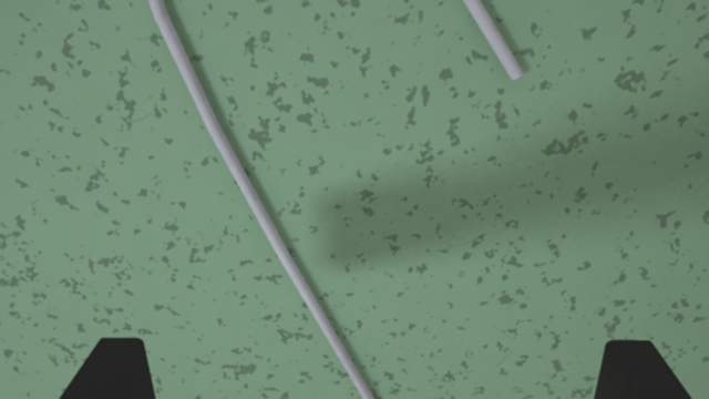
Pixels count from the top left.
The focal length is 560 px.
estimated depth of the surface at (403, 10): 14.5 cm
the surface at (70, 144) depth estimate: 16.2 cm
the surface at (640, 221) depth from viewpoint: 17.5 cm
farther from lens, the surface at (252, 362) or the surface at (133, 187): The surface at (252, 362)
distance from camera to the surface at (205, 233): 17.6 cm
